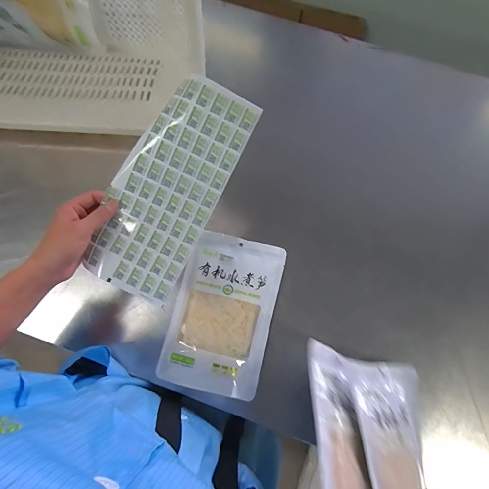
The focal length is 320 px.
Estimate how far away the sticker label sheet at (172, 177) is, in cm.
42.3
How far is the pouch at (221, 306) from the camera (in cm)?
52.7
